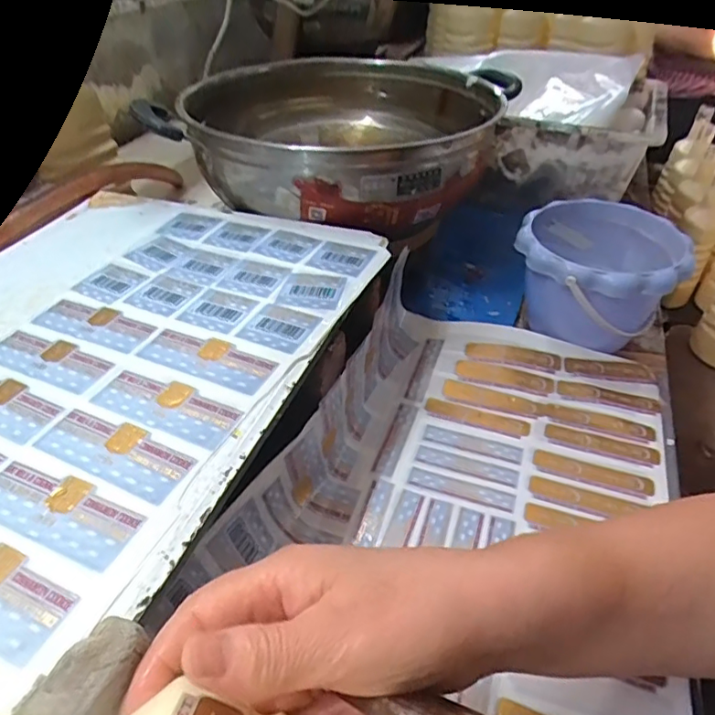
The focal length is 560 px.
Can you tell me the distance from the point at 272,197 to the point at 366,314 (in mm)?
146

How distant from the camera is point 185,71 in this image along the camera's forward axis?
101.0cm

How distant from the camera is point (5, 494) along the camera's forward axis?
0.958 feet

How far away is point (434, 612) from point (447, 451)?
27.7cm

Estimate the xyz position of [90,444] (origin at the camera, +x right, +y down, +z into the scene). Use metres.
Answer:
(-0.151, 0.049, 0.315)

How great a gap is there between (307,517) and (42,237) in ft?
1.131

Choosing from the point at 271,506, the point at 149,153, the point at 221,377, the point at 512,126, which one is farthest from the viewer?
the point at 149,153

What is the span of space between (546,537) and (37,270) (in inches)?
17.06

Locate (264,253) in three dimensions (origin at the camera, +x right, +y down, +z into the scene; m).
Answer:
(-0.077, -0.086, 0.462)

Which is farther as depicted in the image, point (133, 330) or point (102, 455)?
point (133, 330)

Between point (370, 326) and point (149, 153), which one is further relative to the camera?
point (149, 153)

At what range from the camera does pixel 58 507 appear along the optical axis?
0.932 ft

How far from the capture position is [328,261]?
446 millimetres

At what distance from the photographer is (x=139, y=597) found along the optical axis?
251 mm

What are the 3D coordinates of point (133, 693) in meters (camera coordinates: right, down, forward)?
(-0.082, 0.122, 0.202)

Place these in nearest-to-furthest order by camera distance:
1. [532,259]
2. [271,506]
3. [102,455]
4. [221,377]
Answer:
1. [102,455]
2. [221,377]
3. [271,506]
4. [532,259]

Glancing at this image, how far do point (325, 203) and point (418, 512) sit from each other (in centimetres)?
26.7

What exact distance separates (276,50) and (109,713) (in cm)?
105.9

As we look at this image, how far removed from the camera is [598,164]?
717mm

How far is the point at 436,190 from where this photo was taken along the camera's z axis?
1.628ft

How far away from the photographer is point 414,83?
2.235 ft

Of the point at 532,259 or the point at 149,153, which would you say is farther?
the point at 149,153

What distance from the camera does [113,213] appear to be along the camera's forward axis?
20.99 inches
